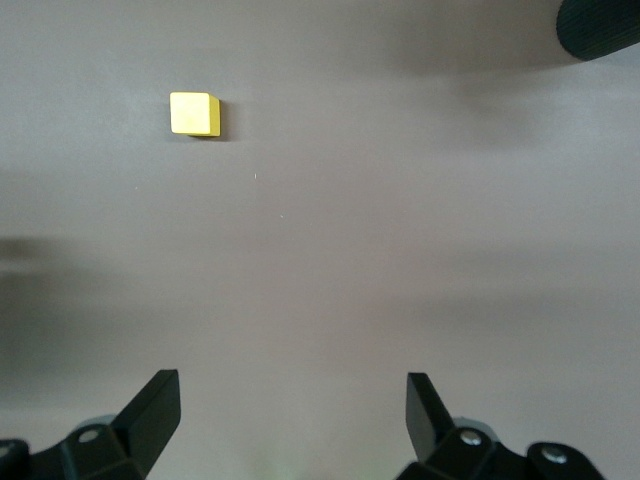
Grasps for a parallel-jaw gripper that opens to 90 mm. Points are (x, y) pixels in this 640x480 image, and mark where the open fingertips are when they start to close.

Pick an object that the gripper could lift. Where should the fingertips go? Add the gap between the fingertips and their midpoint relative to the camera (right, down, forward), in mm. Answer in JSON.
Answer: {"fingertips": [[194, 84], [202, 149]], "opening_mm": 84, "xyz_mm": [-165, -166, 515]}

